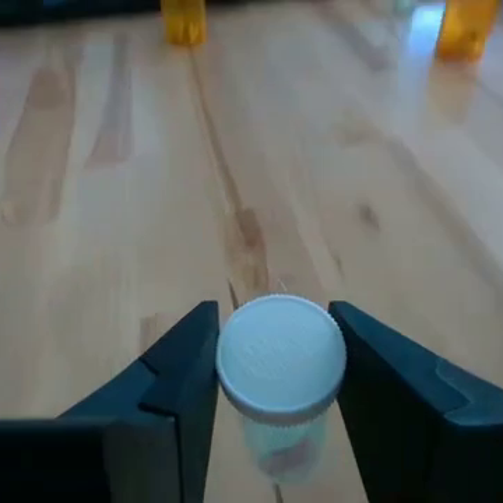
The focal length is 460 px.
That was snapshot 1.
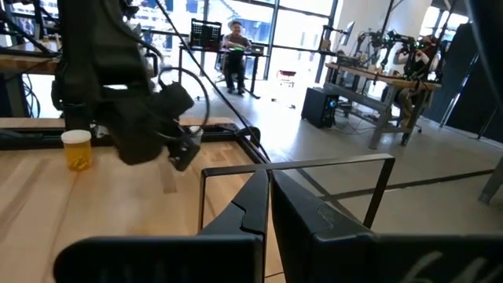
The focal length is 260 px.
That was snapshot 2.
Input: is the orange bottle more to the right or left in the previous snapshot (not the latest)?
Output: Right.
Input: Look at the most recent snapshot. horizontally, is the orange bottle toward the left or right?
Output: Left.
